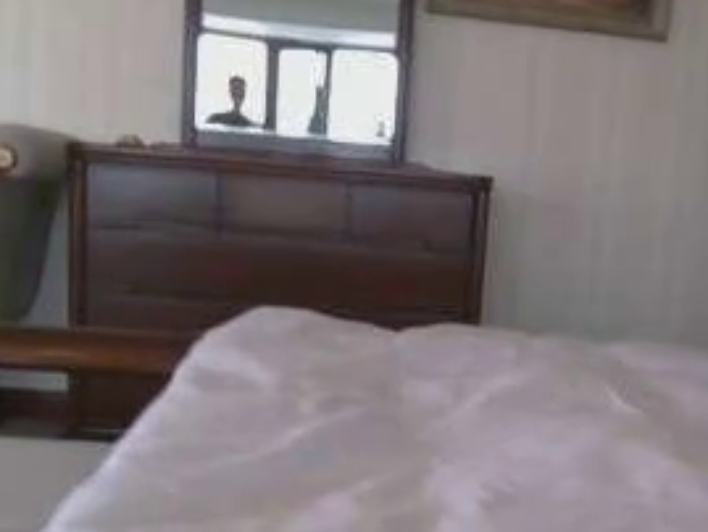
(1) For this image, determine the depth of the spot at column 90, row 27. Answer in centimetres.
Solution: Around 336.1 cm.
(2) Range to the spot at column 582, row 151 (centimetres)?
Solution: Around 343.3 cm.
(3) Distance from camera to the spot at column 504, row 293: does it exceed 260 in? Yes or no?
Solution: No.
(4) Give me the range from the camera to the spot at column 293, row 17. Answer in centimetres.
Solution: Around 335.8 cm.
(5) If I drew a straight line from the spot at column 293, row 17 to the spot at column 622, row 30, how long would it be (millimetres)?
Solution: Around 1053 mm.
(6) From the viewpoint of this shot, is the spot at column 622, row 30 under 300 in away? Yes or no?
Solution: Yes.
